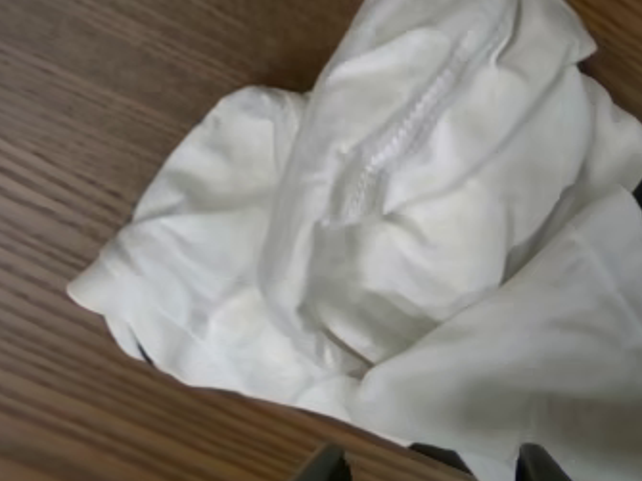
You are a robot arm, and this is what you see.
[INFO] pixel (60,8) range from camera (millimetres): 191
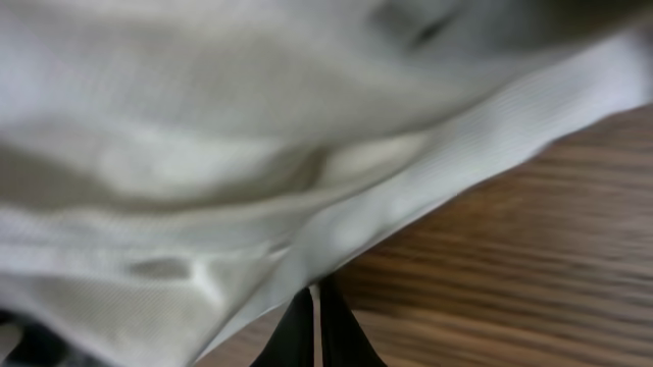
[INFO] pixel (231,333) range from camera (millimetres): 111
